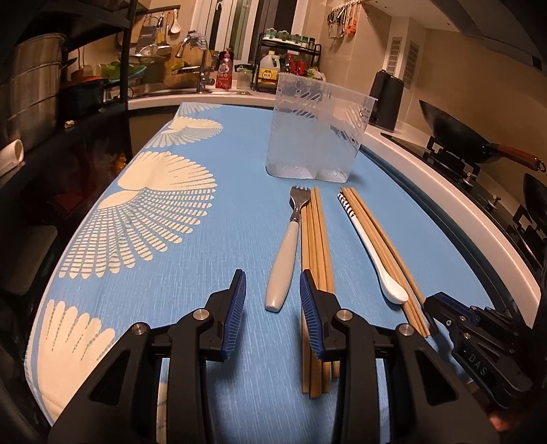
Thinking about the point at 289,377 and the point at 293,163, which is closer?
the point at 289,377

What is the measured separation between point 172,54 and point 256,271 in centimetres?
139.7

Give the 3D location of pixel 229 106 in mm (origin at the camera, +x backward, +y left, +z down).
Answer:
(-624, 152, -391)

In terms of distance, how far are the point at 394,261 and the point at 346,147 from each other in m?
0.190

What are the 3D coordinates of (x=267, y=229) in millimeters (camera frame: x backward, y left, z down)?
(-215, 7, 7)

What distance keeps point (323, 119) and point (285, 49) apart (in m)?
1.191

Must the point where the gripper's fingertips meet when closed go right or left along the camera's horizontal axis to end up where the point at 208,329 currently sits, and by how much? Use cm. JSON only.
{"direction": "left", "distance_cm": 2.5}

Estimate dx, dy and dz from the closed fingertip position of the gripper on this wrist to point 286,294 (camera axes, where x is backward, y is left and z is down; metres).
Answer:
(-0.023, -0.010, 0.020)

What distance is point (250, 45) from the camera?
1.048 metres

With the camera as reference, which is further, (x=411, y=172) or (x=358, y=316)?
(x=411, y=172)

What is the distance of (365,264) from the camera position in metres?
0.194

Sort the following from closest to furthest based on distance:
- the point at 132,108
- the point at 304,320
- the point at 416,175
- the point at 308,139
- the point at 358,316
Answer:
the point at 358,316
the point at 304,320
the point at 308,139
the point at 416,175
the point at 132,108

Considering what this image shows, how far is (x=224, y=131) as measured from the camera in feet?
1.488

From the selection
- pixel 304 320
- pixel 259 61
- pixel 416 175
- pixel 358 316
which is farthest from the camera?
pixel 259 61

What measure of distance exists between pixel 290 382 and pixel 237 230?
0.146 metres

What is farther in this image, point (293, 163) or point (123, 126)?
point (123, 126)

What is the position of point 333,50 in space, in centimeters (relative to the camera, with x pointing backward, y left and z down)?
(-89.9, -34.9, -101.4)

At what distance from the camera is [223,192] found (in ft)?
0.839

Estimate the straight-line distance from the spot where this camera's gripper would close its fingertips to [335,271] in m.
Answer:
0.075

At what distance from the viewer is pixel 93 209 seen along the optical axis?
18.3cm

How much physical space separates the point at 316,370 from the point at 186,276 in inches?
4.65

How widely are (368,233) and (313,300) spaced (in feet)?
0.552

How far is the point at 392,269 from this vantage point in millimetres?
190

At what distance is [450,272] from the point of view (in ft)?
0.657

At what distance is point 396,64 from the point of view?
0.726 meters

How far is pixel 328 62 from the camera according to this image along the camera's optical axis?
97.8 cm

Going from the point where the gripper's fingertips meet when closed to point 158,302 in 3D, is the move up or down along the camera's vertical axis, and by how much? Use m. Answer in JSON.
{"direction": "down", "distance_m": 0.023}
